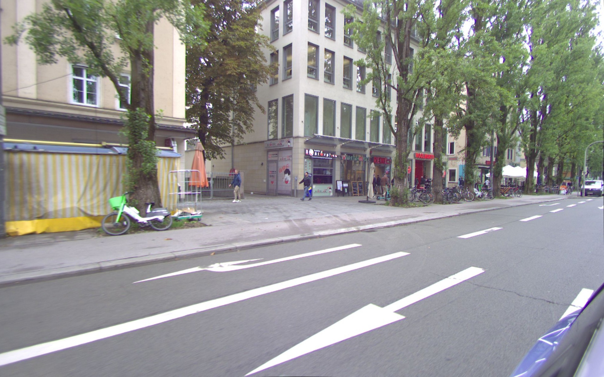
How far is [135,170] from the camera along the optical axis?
8917 millimetres

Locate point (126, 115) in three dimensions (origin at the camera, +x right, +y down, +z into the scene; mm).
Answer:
(-4715, -1834, 8607)

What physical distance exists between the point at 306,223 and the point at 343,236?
74.4 inches

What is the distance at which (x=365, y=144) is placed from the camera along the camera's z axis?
88.1ft

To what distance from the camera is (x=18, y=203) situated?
7.68 meters

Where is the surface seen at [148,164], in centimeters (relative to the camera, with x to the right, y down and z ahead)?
(-422, -57, 882)

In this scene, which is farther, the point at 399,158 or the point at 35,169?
the point at 399,158

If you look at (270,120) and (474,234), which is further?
(270,120)

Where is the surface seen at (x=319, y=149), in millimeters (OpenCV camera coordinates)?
(1595, -2545, 23068)

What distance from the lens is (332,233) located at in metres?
9.36

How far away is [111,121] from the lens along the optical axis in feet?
43.5

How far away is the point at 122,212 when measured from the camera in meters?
8.37

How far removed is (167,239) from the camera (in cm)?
744

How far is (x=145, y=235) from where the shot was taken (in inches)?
310

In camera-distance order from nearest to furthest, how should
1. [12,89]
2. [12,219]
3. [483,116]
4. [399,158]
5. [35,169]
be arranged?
[12,219], [35,169], [12,89], [399,158], [483,116]

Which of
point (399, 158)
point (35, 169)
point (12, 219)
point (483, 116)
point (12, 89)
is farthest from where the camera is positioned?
point (483, 116)

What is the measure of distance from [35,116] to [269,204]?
1019cm

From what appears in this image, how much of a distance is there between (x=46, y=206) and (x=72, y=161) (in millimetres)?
1305

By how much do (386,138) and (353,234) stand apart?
878 inches

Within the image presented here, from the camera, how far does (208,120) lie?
24.7 m

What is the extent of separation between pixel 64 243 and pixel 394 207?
1384 centimetres

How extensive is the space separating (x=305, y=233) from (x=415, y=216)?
20.8 feet

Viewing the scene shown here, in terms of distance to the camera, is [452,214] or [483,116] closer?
[452,214]
